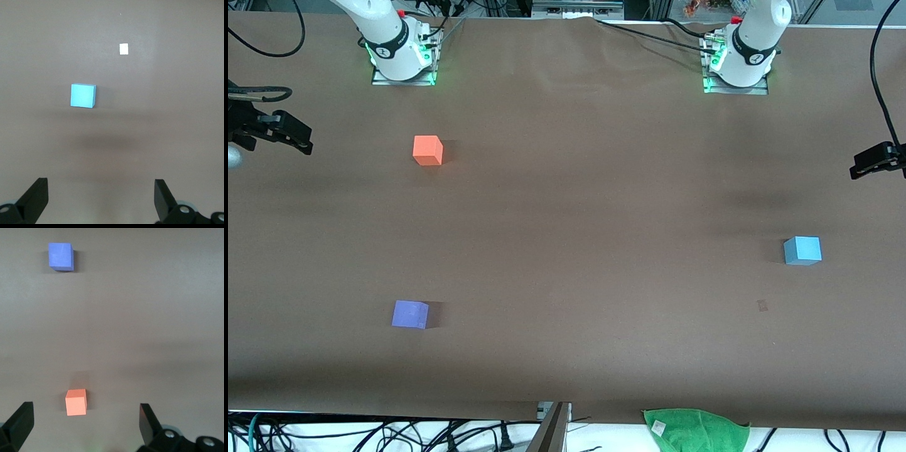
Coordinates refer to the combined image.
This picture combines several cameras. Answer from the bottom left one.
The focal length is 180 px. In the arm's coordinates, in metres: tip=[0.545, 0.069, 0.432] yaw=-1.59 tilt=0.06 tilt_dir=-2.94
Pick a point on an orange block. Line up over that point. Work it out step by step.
Orange block: pixel (76, 402)
Spot straight below the gripper: (93, 336)
Error right in the picture ≈ -0.057 m
Error up in the picture ≈ -0.205 m
Picture right, in the arm's axes = (cos(yaw), sin(yaw)) = (cos(-1.59), sin(-1.59)) = (-0.019, -1.000)
Picture up, in the arm's axes = (-sin(yaw), cos(yaw)) = (1.000, -0.019)
Move = error right · picture right + error up · picture up = -0.057 · (-0.019, -1.000) + (-0.205) · (1.000, -0.019) = (-0.204, 0.061) m
Goal = tip + move = (0.545, 0.069) + (-0.204, 0.061) = (0.341, 0.130) m
Length of the move = √((-0.204)² + 0.061²) = 0.213 m
Already lined up (within 0.02 m)? 0.213 ≥ 0.02, so no
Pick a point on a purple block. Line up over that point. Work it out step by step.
Purple block: pixel (60, 256)
Spot straight below the gripper: (93, 336)
Error right in the picture ≈ -0.084 m
Error up in the picture ≈ 0.229 m
Picture right, in the arm's axes = (cos(yaw), sin(yaw)) = (cos(-1.59), sin(-1.59)) = (-0.019, -1.000)
Picture up, in the arm's axes = (-sin(yaw), cos(yaw)) = (1.000, -0.019)
Move = error right · picture right + error up · picture up = -0.084 · (-0.019, -1.000) + 0.229 · (1.000, -0.019) = (0.231, 0.080) m
Goal = tip + move = (0.545, 0.069) + (0.231, 0.080) = (0.776, 0.149) m
Length of the move = √(0.231² + 0.080²) = 0.244 m
Already lined up (within 0.02 m)? 0.244 ≥ 0.02, so no
